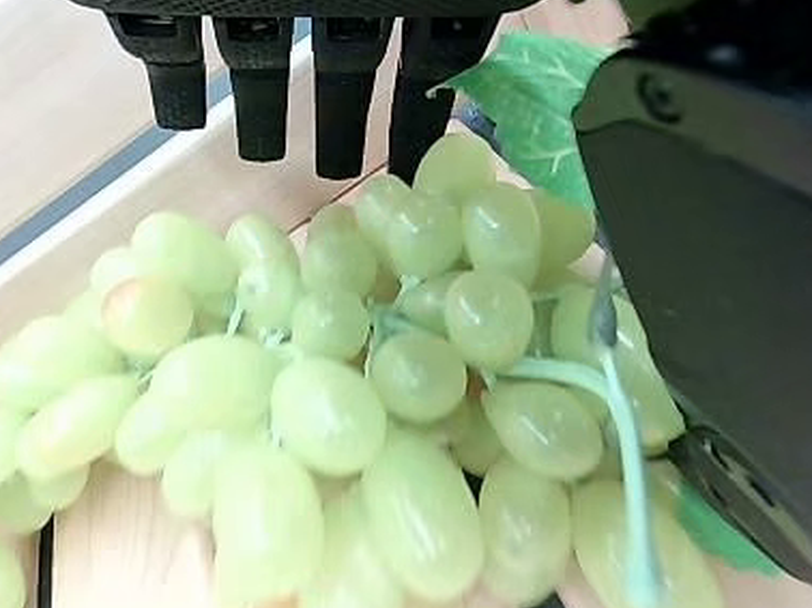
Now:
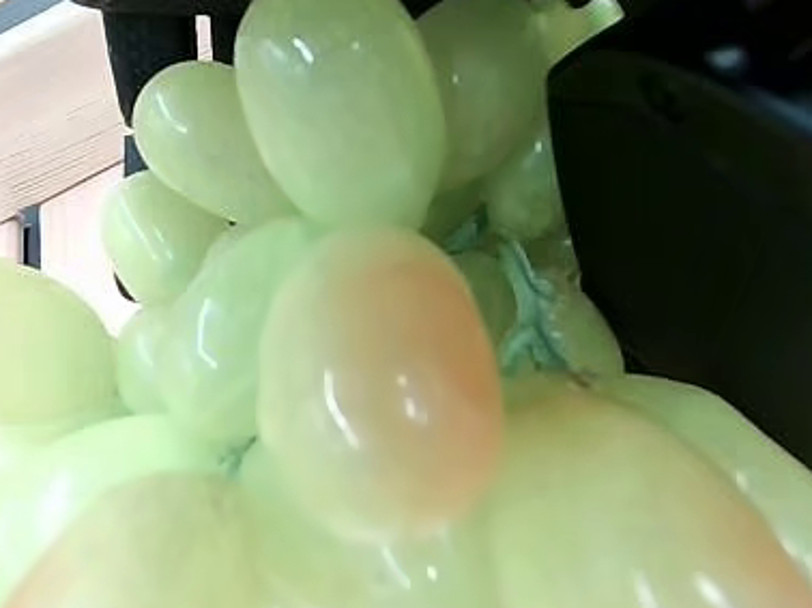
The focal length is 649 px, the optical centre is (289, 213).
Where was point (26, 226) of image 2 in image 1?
hidden
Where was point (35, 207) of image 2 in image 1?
hidden
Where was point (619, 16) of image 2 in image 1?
on the gripper
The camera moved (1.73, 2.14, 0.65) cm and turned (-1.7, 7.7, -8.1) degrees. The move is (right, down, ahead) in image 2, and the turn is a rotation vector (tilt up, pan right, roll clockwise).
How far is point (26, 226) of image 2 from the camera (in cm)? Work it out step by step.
In image 1: hidden, so can't triangulate
Estimated depth ≈ 23.2 cm
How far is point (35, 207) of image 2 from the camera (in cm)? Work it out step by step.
In image 1: hidden, so can't triangulate
Estimated depth ≈ 23.5 cm
